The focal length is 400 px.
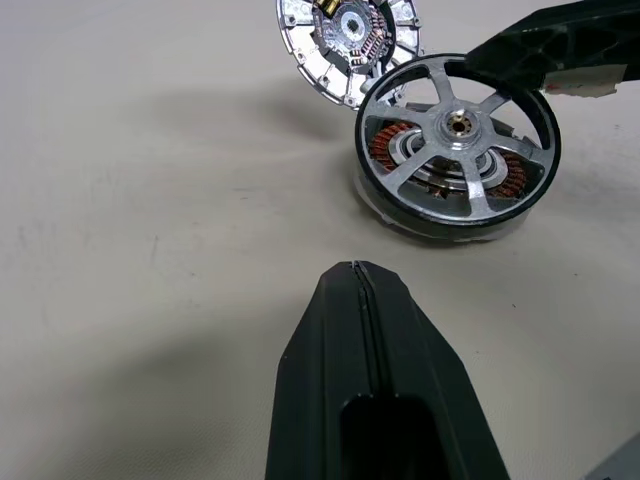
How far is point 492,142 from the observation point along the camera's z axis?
0.566 feet

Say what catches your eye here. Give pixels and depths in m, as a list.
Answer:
- spoked rotor (457, 129): 0.174 m

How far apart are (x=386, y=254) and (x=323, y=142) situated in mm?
92

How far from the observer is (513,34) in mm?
145

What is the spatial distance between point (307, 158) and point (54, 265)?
129 millimetres

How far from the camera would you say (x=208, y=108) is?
247mm

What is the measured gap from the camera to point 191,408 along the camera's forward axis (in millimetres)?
115

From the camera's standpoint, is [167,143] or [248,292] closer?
[248,292]

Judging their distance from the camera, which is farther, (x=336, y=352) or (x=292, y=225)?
(x=292, y=225)

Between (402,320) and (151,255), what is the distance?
12.1 cm

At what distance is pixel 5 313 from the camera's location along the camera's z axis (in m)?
0.13

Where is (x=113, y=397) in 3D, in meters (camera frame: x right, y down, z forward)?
(-0.062, 0.046, 0.116)

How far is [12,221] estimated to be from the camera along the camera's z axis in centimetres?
16.6

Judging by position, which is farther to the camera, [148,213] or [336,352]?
[148,213]

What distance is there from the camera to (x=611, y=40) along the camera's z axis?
0.14 meters

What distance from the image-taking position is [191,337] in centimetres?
13.2

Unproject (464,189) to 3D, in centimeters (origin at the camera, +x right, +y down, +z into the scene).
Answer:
(6.2, -2.3, 17.0)
